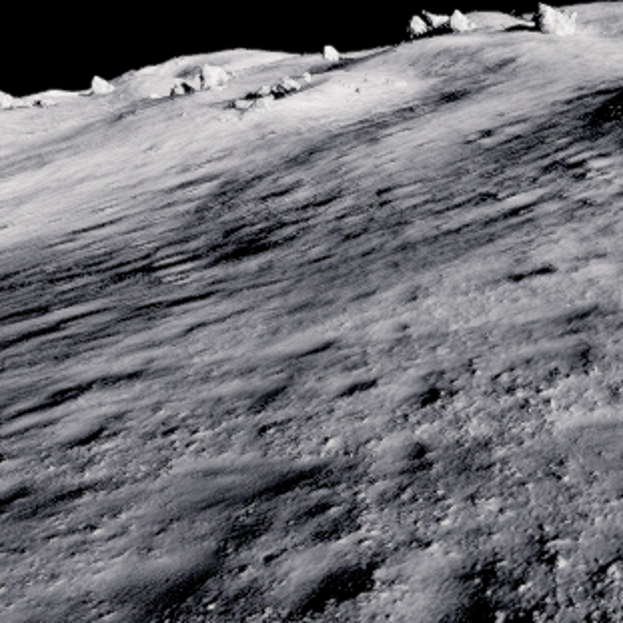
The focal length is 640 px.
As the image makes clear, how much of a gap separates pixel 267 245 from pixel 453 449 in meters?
13.3

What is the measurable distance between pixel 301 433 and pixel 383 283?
236 inches

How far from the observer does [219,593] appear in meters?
4.51

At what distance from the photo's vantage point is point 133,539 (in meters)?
5.57

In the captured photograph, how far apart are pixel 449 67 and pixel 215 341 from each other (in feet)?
167

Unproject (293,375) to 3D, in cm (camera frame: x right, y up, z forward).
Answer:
(-20, -93, 916)

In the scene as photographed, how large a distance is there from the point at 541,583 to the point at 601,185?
15.2 meters

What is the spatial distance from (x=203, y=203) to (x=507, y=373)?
840 inches

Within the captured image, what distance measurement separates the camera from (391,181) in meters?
23.9

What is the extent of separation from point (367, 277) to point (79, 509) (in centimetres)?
832

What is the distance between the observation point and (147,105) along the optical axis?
171 ft

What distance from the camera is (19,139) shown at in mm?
48443

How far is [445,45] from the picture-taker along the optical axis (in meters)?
64.4

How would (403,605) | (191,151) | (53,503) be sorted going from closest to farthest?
(403,605) < (53,503) < (191,151)

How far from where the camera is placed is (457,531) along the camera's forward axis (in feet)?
15.5

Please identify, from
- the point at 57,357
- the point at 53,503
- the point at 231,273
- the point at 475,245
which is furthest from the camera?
the point at 231,273

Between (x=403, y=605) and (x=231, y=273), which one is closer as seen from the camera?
(x=403, y=605)

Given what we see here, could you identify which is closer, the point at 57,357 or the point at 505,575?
the point at 505,575

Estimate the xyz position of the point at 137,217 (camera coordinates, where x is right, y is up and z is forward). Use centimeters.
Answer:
(-659, 354, 2755)

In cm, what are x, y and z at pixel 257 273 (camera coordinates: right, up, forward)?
(-118, 85, 1620)

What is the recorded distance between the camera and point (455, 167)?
23526 millimetres

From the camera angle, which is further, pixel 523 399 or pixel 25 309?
pixel 25 309

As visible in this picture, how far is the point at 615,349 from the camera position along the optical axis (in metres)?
8.04
